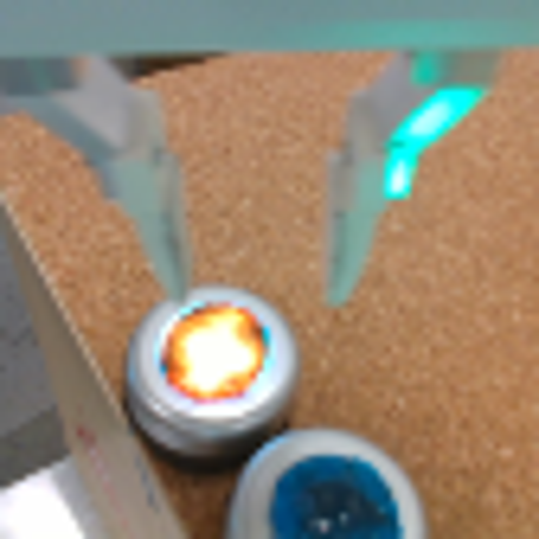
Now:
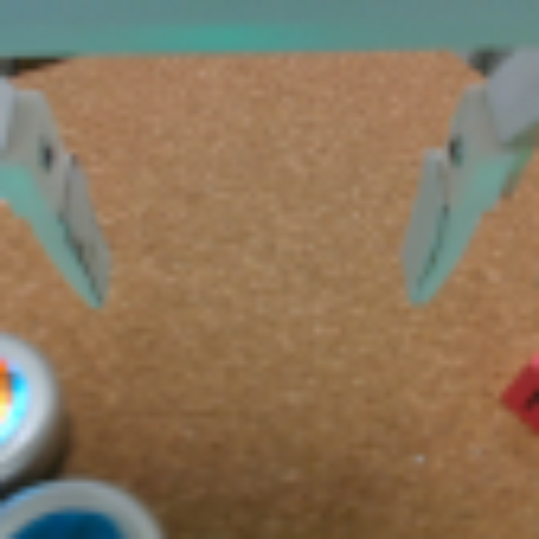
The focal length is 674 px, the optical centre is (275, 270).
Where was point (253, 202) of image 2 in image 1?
[440, 190]
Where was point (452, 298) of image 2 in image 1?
out of view
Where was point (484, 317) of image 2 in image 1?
out of view
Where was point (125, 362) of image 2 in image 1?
[333, 332]
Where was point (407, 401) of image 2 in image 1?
out of view
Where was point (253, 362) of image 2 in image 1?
[455, 342]
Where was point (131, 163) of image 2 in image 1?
[321, 148]
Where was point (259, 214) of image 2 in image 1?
[447, 203]
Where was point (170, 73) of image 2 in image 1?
[349, 66]
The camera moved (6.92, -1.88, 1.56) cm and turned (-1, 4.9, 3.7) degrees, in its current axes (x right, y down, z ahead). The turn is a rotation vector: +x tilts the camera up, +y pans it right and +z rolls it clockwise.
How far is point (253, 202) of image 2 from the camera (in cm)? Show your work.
Match in image 1: (440, 190)
Lens distortion: small
Without the rotation = (440, 190) rotated by (1, -4.9, -3.7) degrees = (375, 171)
Shift in x = 375 - 253 = 122 px
Pixels from centre = 375 - 275 = 100 px
Depth = (focal length · move right - pixels from centre · move ahead) / shift = (674 · 6.92 - 100 · 1.56) / 122 = (4664.08 - 156) / 122 = 4508.08 / 122 = 37.0 cm
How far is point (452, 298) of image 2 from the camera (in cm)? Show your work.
Match in image 1: out of view, so can't triangulate
Estimated depth ≈ 34.9 cm
